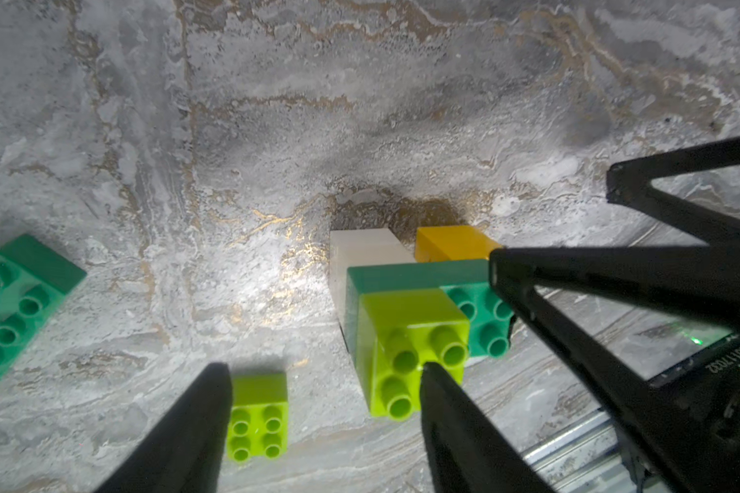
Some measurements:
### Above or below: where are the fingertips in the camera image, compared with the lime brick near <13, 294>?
Below.

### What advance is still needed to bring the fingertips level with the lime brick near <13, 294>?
4.3 centimeters.

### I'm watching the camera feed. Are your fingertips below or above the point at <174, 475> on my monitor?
Above.

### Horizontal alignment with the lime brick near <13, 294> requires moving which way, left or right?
Left.

